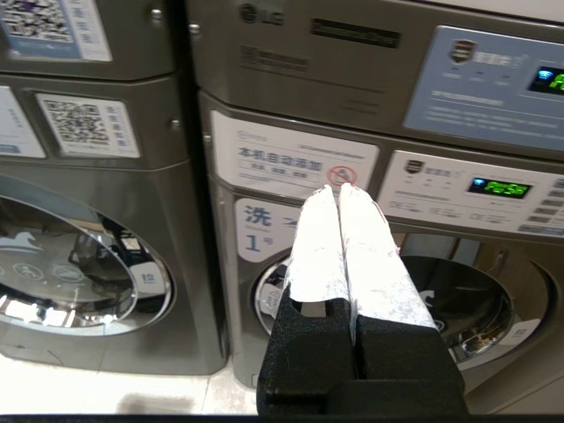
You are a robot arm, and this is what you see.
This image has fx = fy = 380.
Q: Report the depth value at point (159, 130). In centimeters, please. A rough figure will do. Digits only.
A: 49
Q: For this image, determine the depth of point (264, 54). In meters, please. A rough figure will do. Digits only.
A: 0.36
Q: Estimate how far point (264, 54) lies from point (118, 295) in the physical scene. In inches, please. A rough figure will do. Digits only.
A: 26
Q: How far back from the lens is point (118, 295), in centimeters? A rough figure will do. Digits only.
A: 82
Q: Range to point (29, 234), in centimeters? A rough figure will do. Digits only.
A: 68
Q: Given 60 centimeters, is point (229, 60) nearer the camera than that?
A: yes
